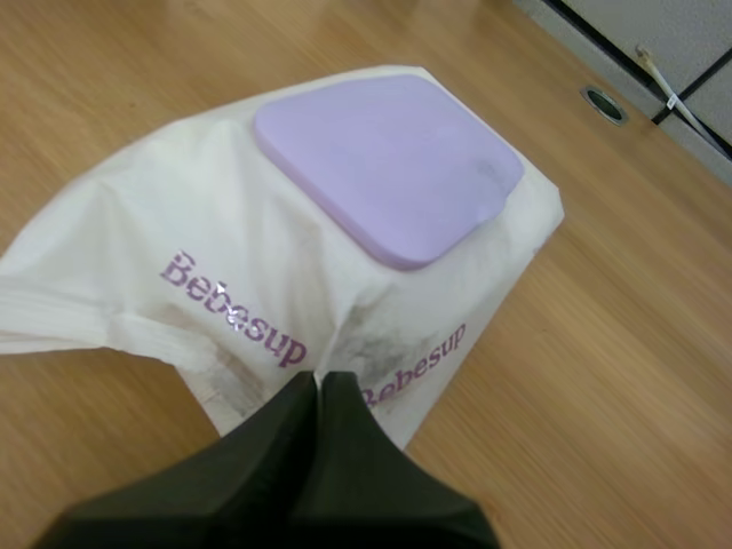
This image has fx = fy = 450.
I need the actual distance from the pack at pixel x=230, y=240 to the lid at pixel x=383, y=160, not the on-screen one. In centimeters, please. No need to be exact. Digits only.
6
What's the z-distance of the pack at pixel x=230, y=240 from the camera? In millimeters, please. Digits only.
126
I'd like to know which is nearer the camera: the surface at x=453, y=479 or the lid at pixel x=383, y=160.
lid at pixel x=383, y=160
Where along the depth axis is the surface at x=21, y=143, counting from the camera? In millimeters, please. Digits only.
180
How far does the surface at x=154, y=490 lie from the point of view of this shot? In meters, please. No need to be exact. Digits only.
0.06
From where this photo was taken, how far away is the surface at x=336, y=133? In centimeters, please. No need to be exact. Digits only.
15
